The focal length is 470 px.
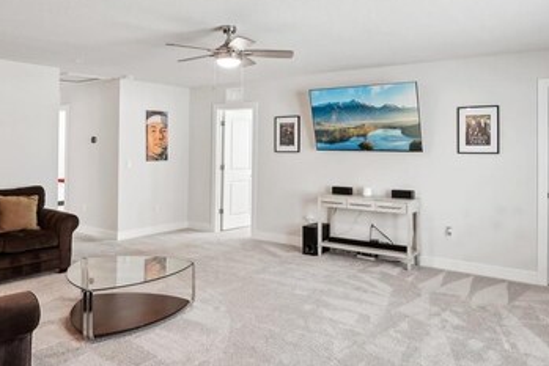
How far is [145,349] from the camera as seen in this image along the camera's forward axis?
3289 mm

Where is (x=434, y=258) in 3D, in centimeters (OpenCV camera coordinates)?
(187, 85, 553)

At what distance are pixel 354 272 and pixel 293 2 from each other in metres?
3.14

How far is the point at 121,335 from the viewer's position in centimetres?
349

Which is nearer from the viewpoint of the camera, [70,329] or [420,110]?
[70,329]

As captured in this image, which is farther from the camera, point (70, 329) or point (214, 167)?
point (214, 167)

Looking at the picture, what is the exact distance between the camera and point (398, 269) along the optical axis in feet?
17.8

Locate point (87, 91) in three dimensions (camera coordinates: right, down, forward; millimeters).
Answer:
(-2941, -1456, 7259)

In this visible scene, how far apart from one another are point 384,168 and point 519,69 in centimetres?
190

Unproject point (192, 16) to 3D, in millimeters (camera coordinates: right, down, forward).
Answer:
(-637, -1309, 3537)

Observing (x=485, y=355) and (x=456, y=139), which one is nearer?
(x=485, y=355)

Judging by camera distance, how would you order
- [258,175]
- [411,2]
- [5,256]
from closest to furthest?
1. [411,2]
2. [5,256]
3. [258,175]

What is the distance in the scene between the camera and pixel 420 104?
548 cm

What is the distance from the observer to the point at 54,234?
16.7 ft

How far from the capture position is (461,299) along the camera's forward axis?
439 centimetres

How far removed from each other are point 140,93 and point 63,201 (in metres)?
2.78

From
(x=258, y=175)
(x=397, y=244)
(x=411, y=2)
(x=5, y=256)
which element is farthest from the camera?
(x=258, y=175)

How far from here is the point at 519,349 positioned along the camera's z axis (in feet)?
11.0

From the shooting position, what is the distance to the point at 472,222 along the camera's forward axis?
5.27m

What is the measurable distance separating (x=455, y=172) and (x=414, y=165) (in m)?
0.48

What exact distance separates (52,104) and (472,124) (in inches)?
204

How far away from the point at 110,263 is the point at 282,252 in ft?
8.24

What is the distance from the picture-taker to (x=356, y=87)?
5.69m
